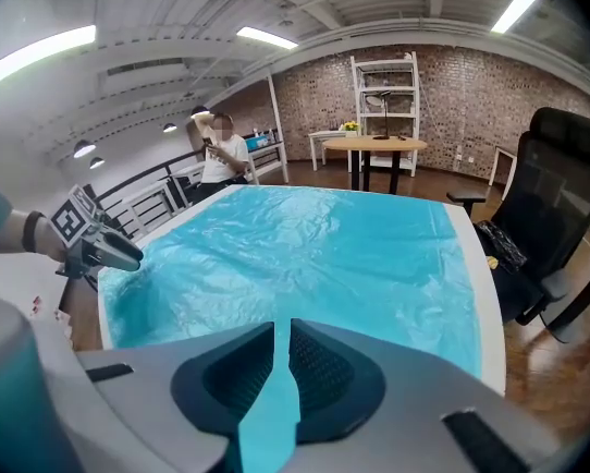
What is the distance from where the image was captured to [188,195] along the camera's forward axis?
2.555m

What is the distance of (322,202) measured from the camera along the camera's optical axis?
38.3 cm

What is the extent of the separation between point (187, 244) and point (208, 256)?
3.69 inches

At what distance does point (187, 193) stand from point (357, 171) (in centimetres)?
271.5

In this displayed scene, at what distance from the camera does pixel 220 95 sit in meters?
4.037

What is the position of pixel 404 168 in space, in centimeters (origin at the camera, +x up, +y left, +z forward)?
(126.1, -207.0, 267.5)

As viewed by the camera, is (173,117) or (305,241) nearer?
(305,241)

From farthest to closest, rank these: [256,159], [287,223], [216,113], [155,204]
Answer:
[256,159] → [155,204] → [216,113] → [287,223]

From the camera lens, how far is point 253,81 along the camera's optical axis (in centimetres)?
329.6

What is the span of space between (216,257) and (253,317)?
5.86 inches

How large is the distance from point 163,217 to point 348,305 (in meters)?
3.259

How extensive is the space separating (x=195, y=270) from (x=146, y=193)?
2.092 metres

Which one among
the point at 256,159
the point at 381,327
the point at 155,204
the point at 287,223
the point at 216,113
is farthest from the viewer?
the point at 256,159

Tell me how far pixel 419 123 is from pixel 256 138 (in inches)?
115.65

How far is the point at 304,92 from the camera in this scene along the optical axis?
118.34 inches

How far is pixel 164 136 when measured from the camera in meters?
4.344

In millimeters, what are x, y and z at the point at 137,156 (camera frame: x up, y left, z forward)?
(2662, 5167, 3745)

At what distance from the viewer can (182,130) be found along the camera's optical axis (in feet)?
15.809

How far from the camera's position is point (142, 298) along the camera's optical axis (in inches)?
8.41

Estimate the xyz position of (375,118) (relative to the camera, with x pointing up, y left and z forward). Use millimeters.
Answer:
(2279, -1591, 2639)

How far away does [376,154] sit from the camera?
3009 millimetres

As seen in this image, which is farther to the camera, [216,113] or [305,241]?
[216,113]

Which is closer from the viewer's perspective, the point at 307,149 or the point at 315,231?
the point at 315,231
